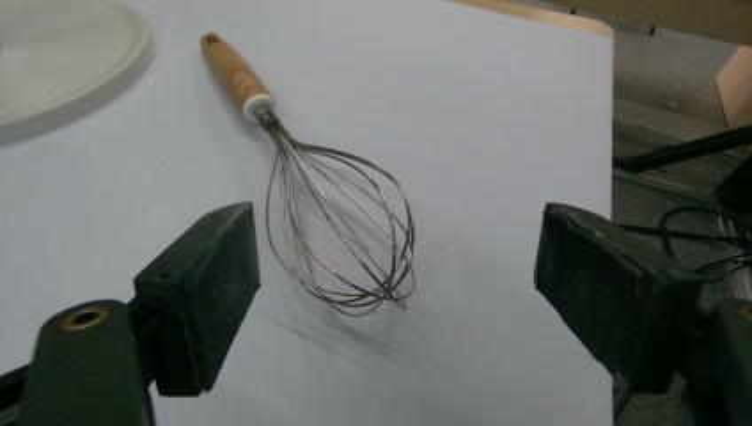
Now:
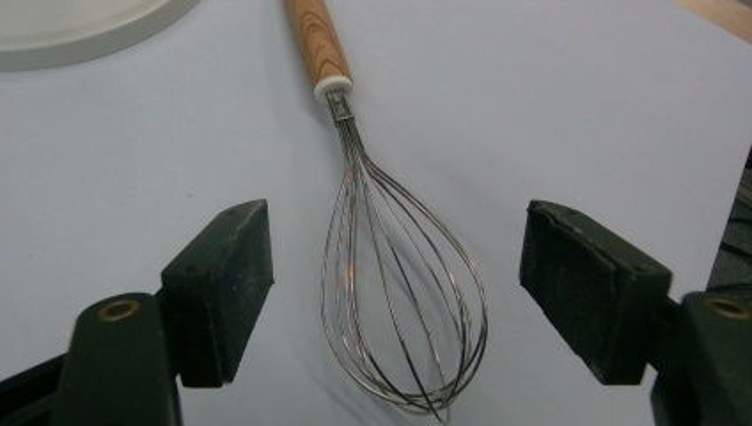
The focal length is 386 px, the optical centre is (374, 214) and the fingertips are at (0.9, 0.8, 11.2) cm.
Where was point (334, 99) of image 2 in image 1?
[260, 112]
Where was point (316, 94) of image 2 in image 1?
[245, 114]
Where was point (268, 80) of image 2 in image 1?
[204, 119]
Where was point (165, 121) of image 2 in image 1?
[117, 162]
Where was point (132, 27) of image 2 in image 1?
[78, 103]
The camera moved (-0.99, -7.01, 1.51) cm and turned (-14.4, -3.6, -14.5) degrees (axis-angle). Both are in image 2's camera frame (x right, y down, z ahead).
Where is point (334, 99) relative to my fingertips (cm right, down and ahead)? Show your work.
Same point in image 1: (260, 112)
Lens distortion: small
Corrected for the turn = (260, 112) rotated by (14.4, 3.6, 14.5) degrees = (319, -24)
Parallax in y = -24 - 99 = -123 px
Pixels from centre = -24 - 214 = -238 px
Depth = (focal length · move down - pixels from centre · move ahead) / parallax = (386 · (-7.01) - (-238) · 1.51) / (-123) = (-2705.86 - (-359.38)) / (-123) = -2346.48 / (-123) = 19.1 cm
Right of the camera = (x - centre x) · depth / focal length = (334 - 374) · 19.1 / 386 = -2.0 cm
Down from the camera = (y - centre y) · depth / focal length = (99 - 214) · 19.1 / 386 = -5.7 cm
From the fingertips = (right, down, depth) - fingertips = (-2.0, -5.7, 19.1) - (0.9, 0.8, 11.2) = (-2.9, -6.5, 7.9) cm
Between the fingers? no
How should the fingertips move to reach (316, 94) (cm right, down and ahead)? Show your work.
Same point in image 1: (245, 114)
Lens distortion: small
Corrected for the turn = (245, 114) rotated by (14.4, 3.6, 14.5) degrees = (303, -26)
Parallax in y = -26 - 94 = -120 px
Pixels from centre = -26 - 214 = -240 px
Depth = (focal length · move down - pixels from centre · move ahead) / parallax = (386 · (-7.01) - (-240) · 1.51) / (-120) = (-2705.86 - (-362.4)) / (-120) = -2343.46 / (-120) = 19.5 cm
Right of the camera = (x - centre x) · depth / focal length = (316 - 374) · 19.5 / 386 = -2.9 cm
Down from the camera = (y - centre y) · depth / focal length = (94 - 214) · 19.5 / 386 = -6.1 cm
From the fingertips = (right, down, depth) - fingertips = (-2.9, -6.1, 19.5) - (0.9, 0.8, 11.2) = (-3.8, -6.9, 8.3) cm
Between the fingers? no
